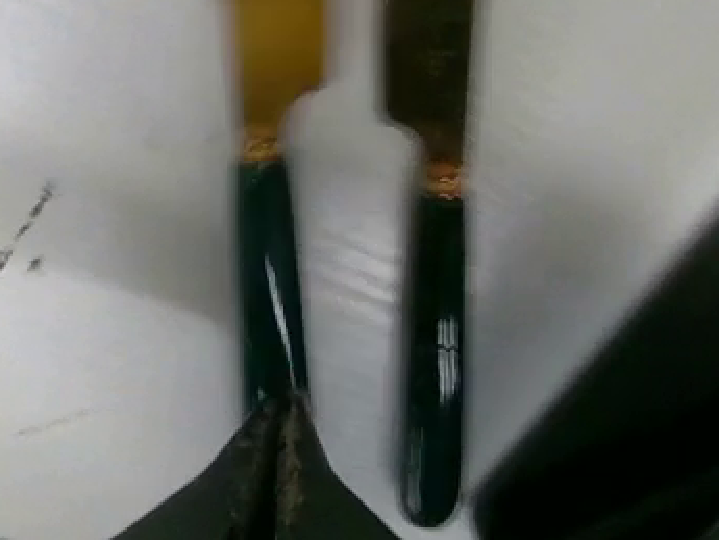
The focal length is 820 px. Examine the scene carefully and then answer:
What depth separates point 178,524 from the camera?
0.280ft

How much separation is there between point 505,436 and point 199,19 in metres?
0.110

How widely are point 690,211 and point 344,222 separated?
66 millimetres

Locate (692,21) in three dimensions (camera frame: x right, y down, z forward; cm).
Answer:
(5.5, -4.1, 14.1)

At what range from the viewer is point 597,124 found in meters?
0.148

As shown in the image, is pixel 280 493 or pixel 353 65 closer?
pixel 280 493

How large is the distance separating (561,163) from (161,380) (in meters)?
0.087

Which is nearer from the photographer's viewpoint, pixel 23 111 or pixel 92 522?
pixel 23 111

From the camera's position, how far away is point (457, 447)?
0.173 m

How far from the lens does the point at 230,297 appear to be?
0.155 meters

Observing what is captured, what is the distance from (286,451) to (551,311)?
0.247 feet

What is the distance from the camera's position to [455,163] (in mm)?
146

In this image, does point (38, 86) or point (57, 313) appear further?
point (57, 313)

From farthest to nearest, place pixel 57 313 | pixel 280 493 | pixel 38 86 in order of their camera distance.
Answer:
pixel 57 313
pixel 38 86
pixel 280 493

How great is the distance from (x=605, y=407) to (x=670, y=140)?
0.059 meters

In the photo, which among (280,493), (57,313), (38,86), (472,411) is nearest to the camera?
(280,493)

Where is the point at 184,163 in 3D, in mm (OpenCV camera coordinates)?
(-30, -18, 140)

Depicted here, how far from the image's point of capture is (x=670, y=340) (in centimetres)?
17.0

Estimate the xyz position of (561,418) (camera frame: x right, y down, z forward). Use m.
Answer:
(0.044, 0.032, 0.179)

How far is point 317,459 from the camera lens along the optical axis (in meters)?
0.109

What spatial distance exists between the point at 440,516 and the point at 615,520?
0.040 m

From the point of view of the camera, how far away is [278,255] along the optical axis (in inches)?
5.84

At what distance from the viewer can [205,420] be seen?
0.169 meters
